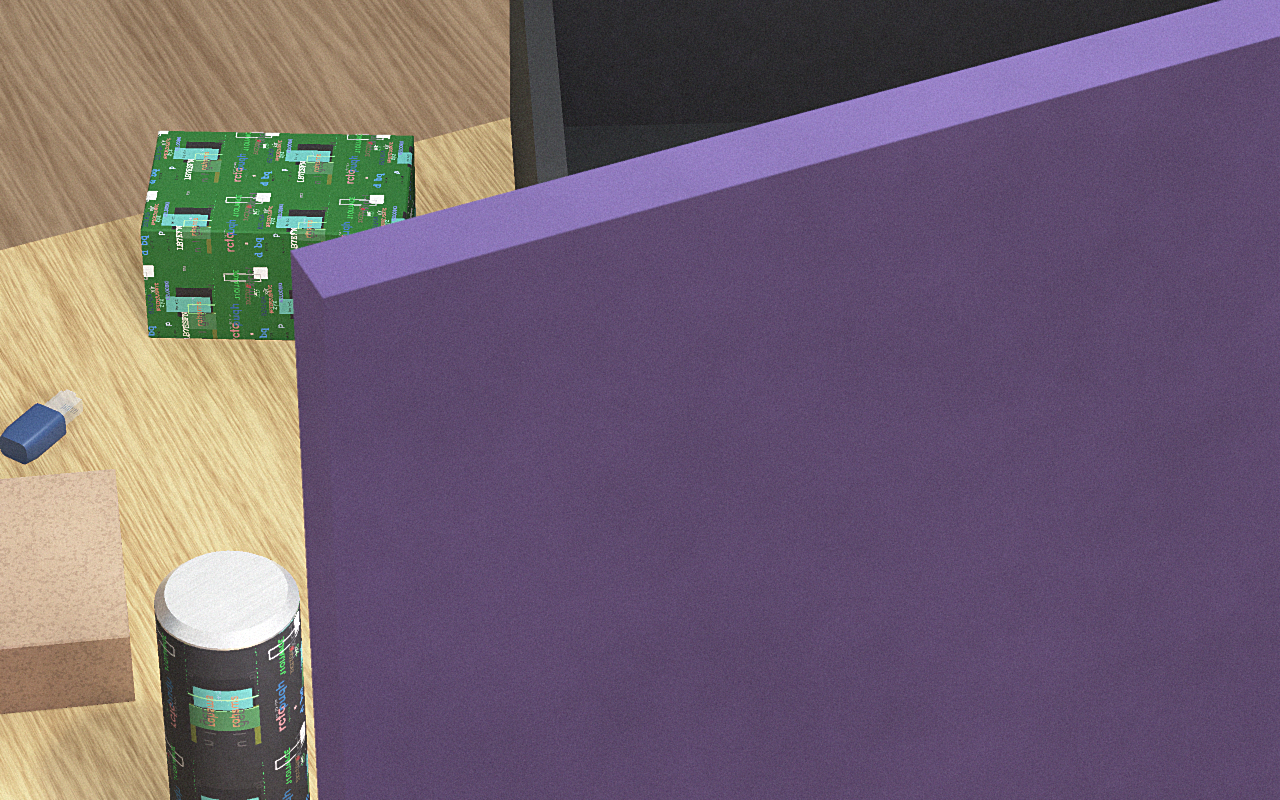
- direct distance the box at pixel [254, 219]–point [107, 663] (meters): 0.25
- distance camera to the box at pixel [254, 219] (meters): 1.71
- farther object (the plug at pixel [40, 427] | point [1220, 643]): plug at pixel [40, 427]
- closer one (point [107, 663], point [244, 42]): point [107, 663]
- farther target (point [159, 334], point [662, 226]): point [159, 334]
